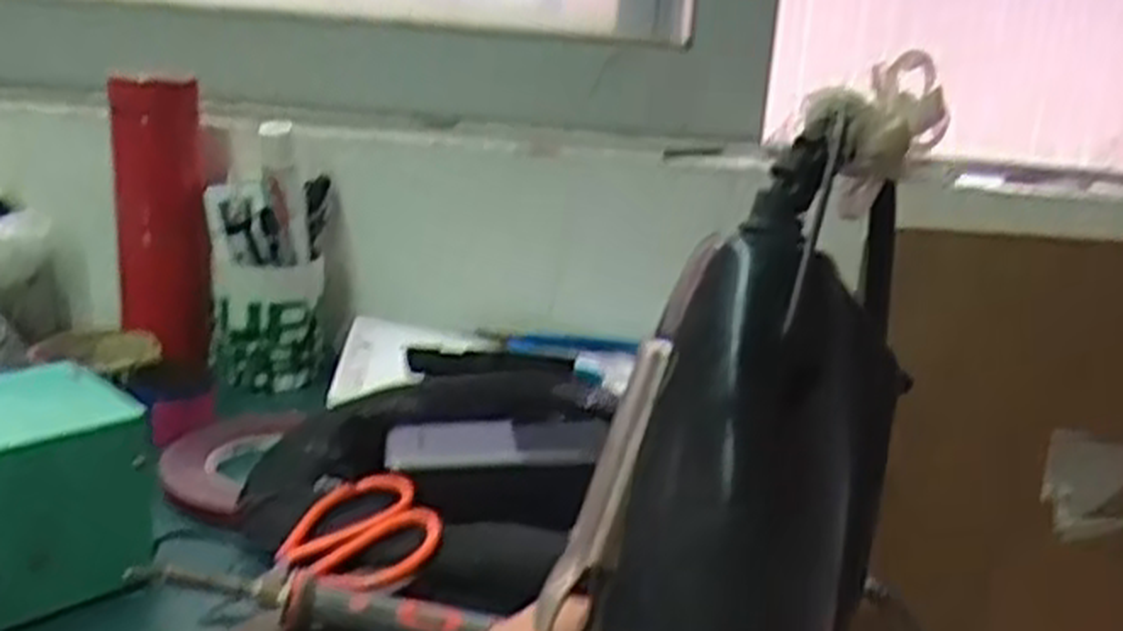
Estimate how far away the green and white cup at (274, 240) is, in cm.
78.2
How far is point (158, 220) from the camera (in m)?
0.762
